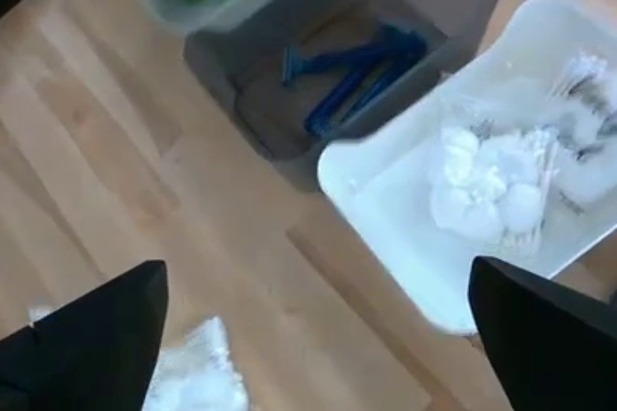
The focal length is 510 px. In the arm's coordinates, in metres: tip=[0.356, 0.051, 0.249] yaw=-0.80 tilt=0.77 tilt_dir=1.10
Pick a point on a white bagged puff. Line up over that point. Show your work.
White bagged puff: at (194, 400)
Going straight down, the gripper lands at: (411, 359)
Error right in the image ≈ -0.142 m
Error up in the image ≈ -0.027 m
Image right, in the arm's axes = (cos(yaw), sin(yaw)) = (cos(-0.80), sin(-0.80)) = (0.697, -0.717)
Image up, in the arm's axes = (-sin(yaw), cos(yaw)) = (0.717, 0.697)
Move = error right × image right + error up × image up = -0.142 × (0.697, -0.717) + (-0.027) × (0.717, 0.697) = (-0.118, 0.083) m
New position = tip + move = (0.356, 0.051) + (-0.118, 0.083) = (0.238, 0.134) m
Distance to move = √((-0.118)² + 0.083²) = 0.144 m
Already lined up (within 0.02 m)? 0.144 ≥ 0.02, so no
